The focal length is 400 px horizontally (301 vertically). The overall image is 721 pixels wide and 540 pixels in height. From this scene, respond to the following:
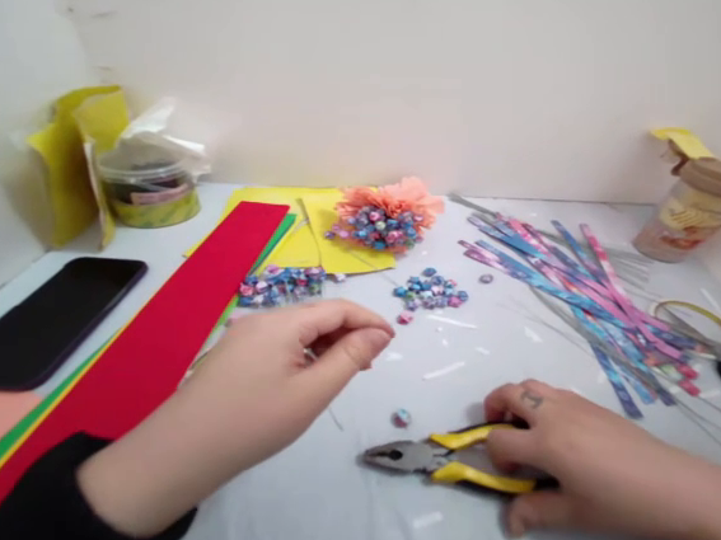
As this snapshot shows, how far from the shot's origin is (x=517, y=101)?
0.862 meters

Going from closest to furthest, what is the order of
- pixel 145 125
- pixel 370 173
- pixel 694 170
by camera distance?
pixel 694 170 → pixel 145 125 → pixel 370 173

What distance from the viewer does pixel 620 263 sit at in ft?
1.641

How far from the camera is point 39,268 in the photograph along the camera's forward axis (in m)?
0.461

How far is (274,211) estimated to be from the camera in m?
0.530

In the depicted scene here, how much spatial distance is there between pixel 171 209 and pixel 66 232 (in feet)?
0.337

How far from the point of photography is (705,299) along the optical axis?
454mm

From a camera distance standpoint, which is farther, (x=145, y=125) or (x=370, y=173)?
(x=370, y=173)

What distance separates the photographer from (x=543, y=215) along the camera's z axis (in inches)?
22.52

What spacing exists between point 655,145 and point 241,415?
0.606 metres

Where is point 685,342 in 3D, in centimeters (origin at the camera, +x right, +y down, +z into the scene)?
(32.1, 9.3, 39.4)

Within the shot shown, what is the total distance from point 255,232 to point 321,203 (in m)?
0.116

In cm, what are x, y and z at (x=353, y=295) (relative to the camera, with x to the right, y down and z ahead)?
(-0.5, 3.0, 44.3)

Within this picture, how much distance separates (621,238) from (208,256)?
539 millimetres

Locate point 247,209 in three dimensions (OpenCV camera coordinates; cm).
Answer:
(-14.4, -10.7, 52.5)

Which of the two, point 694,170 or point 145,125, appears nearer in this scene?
point 694,170

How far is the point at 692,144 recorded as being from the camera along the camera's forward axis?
1.398 feet

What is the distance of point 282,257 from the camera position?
472 millimetres

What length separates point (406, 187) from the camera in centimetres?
51.5

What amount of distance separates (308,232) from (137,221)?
20.3 cm

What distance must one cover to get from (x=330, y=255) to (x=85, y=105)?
0.330m

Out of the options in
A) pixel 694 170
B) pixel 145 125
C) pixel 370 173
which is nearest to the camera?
pixel 694 170
